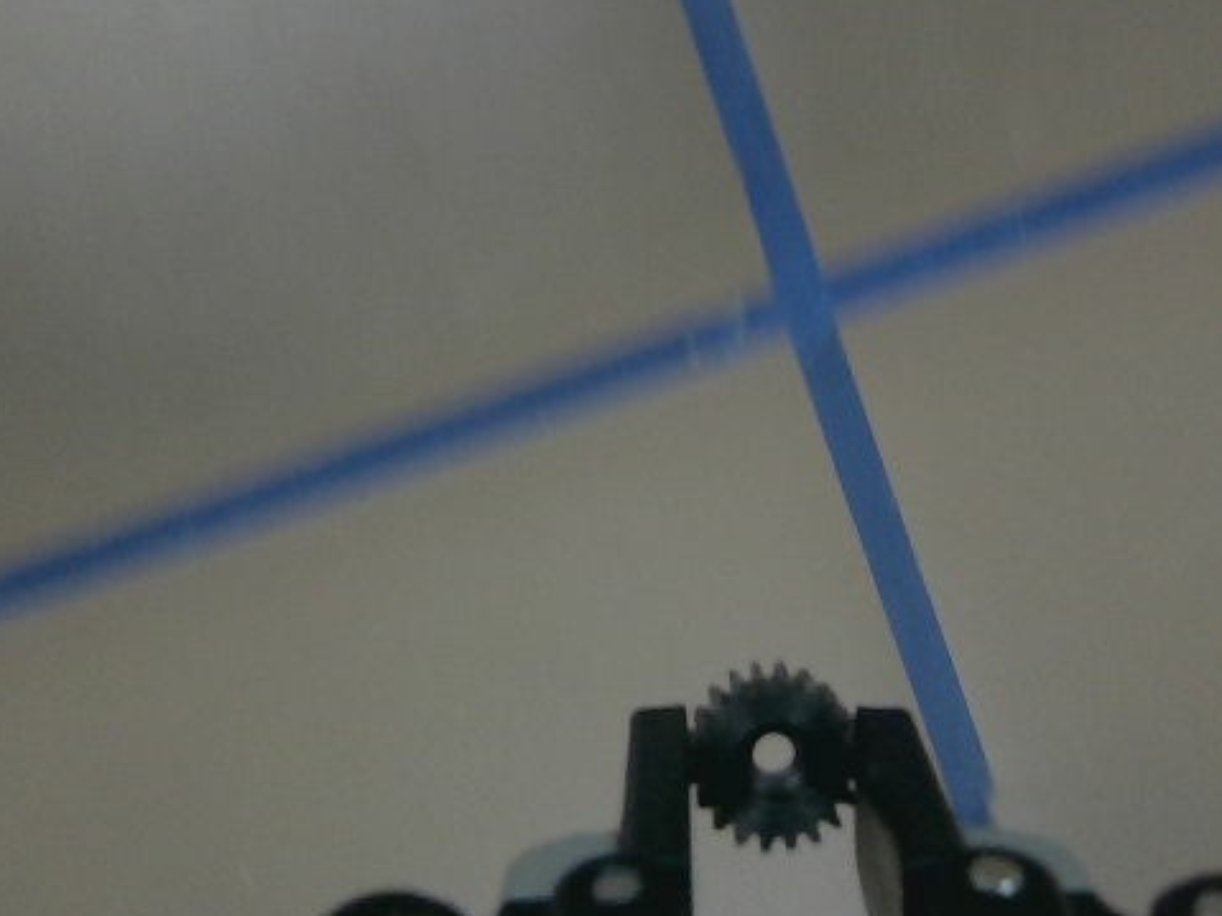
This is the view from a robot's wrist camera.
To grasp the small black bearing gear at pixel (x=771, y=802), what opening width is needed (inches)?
Roughly 0.7 in.
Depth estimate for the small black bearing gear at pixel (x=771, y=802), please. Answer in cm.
Roughly 14.9 cm.
